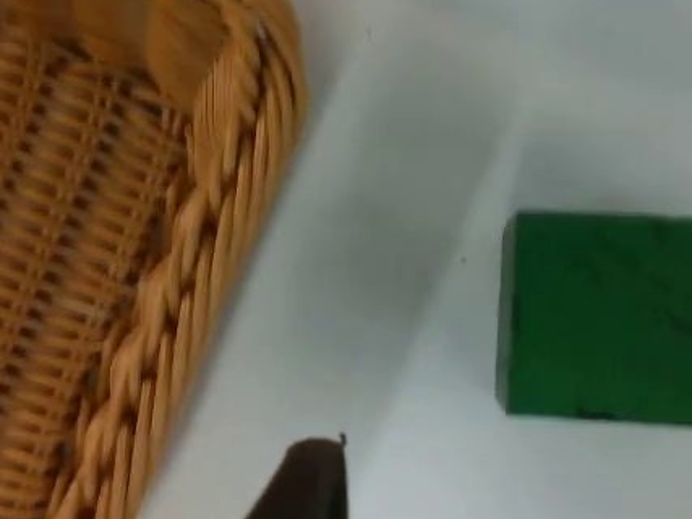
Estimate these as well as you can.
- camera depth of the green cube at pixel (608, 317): 23.2cm
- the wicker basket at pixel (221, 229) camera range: 22.2cm
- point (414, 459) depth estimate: 28.0cm
